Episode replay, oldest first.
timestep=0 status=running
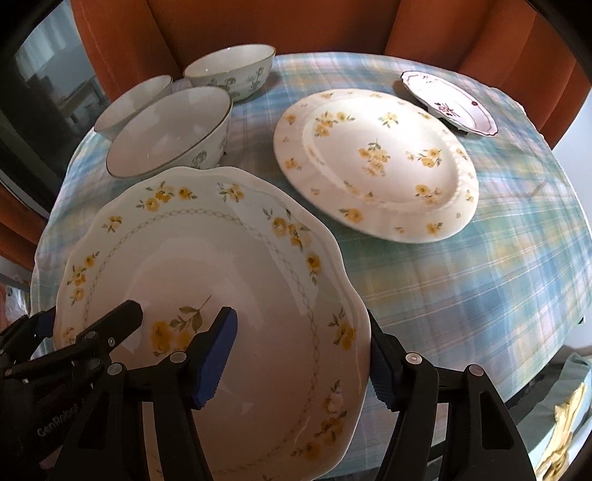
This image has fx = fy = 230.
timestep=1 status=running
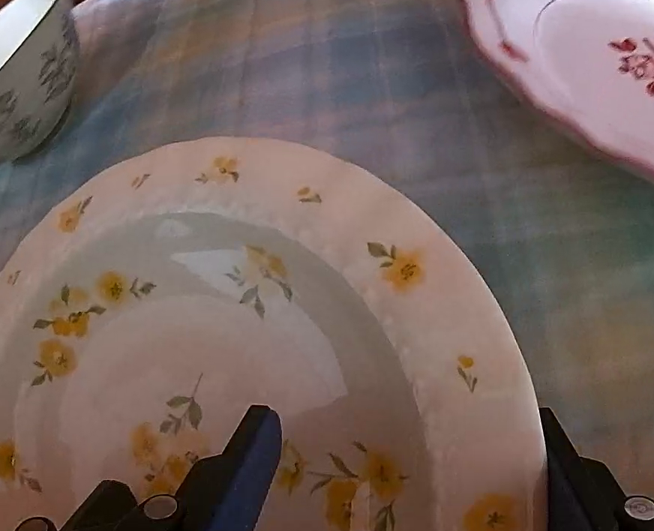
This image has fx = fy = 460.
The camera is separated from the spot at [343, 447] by 4.2 inches.
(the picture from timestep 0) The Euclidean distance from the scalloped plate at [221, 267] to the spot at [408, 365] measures 4.1 inches.
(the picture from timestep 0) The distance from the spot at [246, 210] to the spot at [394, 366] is 3.8 inches.
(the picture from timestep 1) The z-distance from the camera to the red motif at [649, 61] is 5.9 inches.
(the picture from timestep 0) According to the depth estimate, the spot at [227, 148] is 9.1 inches from the camera.
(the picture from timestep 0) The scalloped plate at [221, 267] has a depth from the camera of 4.9 inches.
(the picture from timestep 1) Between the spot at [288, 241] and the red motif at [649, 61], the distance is 6.8 inches.
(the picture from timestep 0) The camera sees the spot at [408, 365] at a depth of 2.5 inches.
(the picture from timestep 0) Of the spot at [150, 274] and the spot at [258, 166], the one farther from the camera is the spot at [258, 166].
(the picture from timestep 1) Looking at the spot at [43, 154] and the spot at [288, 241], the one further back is the spot at [43, 154].
